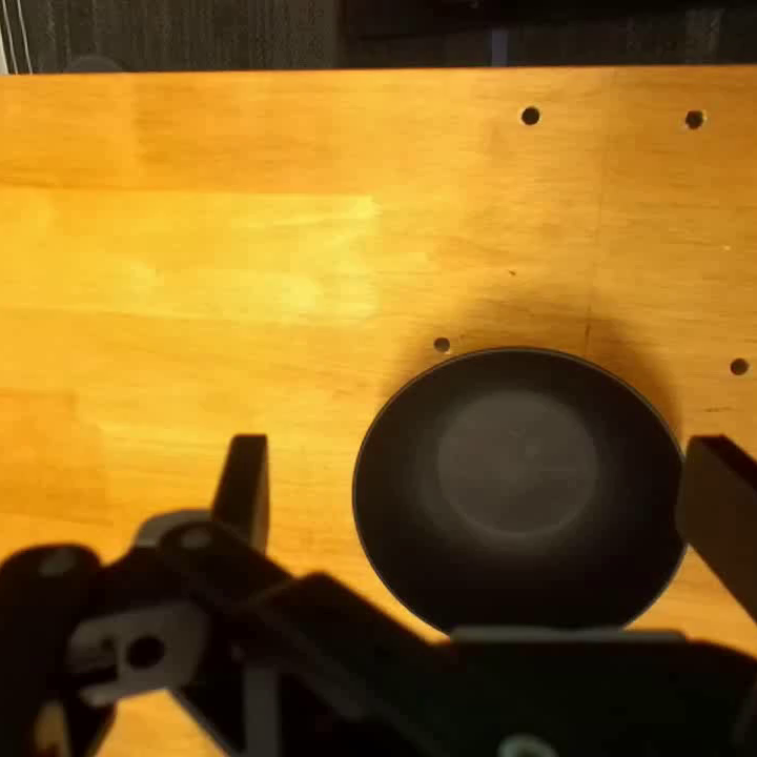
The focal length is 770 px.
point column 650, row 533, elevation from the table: 0.045 m.
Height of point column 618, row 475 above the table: 0.016 m.
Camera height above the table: 0.458 m.
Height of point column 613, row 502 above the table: 0.017 m.
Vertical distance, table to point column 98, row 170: 0.000 m.
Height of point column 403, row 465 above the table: 0.028 m.
